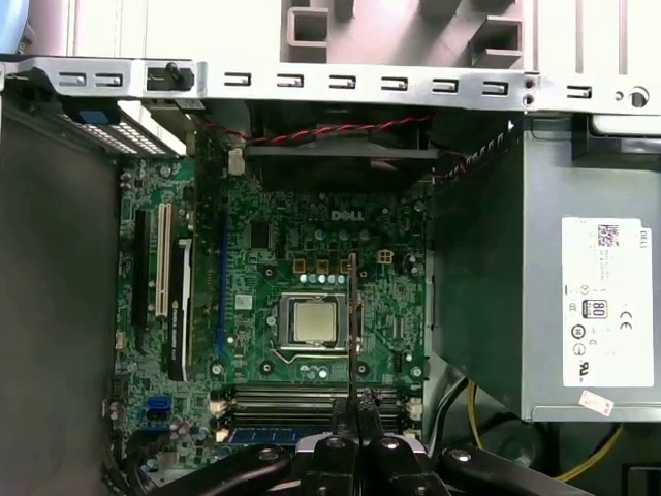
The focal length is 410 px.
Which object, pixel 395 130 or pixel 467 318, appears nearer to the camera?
pixel 395 130

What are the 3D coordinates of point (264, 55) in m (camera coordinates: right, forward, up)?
(-0.054, 0.342, 0.166)

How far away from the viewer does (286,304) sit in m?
0.321

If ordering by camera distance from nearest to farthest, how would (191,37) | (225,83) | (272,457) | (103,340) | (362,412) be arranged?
(272,457) → (362,412) → (225,83) → (103,340) → (191,37)

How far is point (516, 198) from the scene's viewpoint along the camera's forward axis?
195mm

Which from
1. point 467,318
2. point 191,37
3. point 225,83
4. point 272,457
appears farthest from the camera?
point 191,37

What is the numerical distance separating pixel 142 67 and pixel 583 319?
224mm

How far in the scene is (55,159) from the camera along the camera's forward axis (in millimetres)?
251

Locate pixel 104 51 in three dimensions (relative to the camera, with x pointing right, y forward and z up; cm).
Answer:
(-18.8, 33.9, 17.0)

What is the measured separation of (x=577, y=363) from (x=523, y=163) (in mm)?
96

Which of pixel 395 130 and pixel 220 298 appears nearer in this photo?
pixel 395 130

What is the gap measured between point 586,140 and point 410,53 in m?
0.204

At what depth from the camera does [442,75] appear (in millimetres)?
174

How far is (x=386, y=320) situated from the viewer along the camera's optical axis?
12.90 inches

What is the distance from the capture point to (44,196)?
0.791 feet

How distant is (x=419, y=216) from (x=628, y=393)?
18.4 cm

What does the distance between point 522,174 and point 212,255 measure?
20.2cm

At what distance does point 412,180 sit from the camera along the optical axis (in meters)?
0.242

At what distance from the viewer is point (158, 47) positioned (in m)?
0.340

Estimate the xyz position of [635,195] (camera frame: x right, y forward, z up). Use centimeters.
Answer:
(14.4, 19.0, 2.7)

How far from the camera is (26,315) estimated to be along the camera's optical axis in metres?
0.227

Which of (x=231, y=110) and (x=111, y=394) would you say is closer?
(x=231, y=110)

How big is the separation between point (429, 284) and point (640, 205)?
0.547 ft
